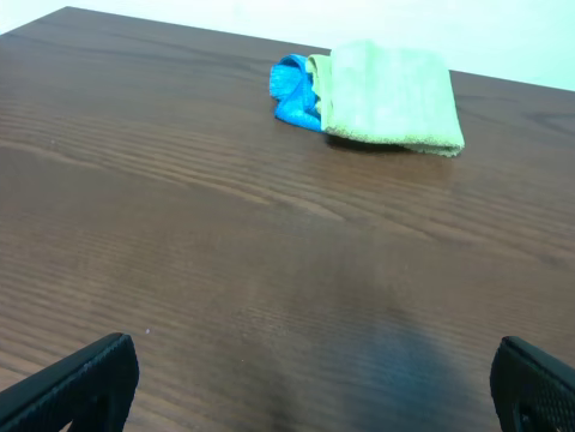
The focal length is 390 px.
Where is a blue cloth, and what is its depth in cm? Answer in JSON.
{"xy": [292, 94], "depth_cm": 42.5}
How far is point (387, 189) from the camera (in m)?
0.362
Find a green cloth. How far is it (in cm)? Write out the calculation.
Location: (381, 85)
Opposite edges: (314, 82), (454, 106)
Span in the image = sqrt((454 - 314)^2 + (106 - 82)^2) = 142 px
Real span ≈ 14.4 cm
Depth = focal length * real span / span in the image = 390 * 14.4 / 142 = 39.5 cm
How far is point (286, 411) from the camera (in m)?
0.218
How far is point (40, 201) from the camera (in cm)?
32.0
